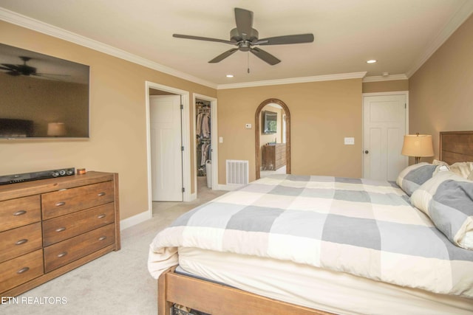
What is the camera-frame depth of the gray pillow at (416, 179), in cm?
217.8
